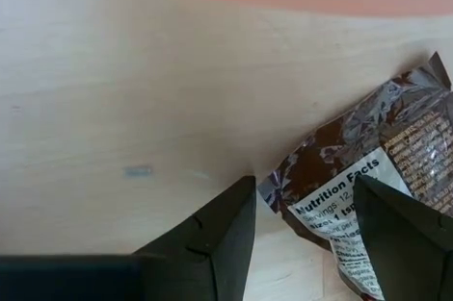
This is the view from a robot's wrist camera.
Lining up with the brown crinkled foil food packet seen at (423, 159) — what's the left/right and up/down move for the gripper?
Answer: 4.0 centimeters right, then 1.1 centimeters up
